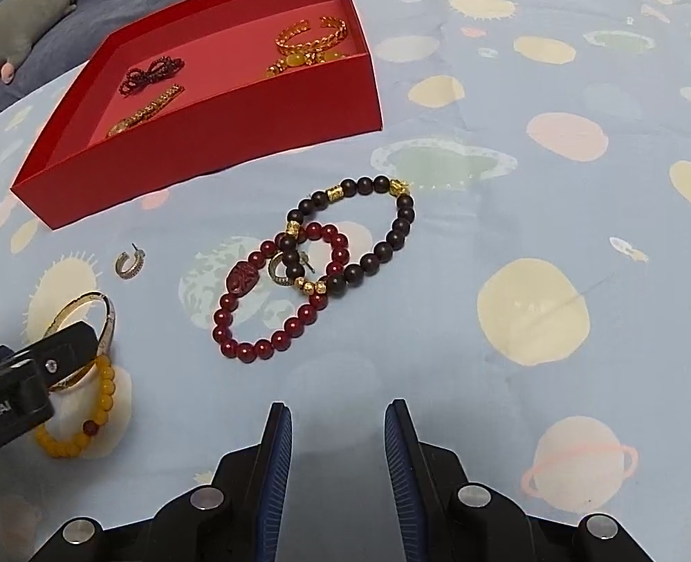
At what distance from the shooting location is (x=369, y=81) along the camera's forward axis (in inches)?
7.97

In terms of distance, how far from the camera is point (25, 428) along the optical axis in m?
0.097

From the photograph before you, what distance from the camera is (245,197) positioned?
22.3cm

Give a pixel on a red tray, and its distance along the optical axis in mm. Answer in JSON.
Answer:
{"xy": [209, 150], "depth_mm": 227}

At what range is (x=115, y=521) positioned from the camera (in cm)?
14.1

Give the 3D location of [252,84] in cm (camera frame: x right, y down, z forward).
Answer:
(-4.5, -9.9, 19.6)

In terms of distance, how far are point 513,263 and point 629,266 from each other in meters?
0.055

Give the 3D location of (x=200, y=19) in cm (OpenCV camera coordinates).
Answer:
(-14.2, -26.6, 35.7)

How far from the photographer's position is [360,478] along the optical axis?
137 mm

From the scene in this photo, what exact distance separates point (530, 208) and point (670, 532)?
0.150 metres

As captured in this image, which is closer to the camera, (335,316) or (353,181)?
(335,316)

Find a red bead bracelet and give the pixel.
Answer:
(279, 296)

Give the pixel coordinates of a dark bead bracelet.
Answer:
(369,232)

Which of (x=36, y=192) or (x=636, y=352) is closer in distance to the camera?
(x=636, y=352)

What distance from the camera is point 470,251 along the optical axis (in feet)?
0.584

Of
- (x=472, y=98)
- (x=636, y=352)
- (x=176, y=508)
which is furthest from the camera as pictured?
(x=472, y=98)

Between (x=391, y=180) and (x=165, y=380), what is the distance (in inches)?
5.51

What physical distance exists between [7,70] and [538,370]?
1.317 metres

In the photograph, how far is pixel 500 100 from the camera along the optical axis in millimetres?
231

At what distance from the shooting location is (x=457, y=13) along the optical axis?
306 millimetres
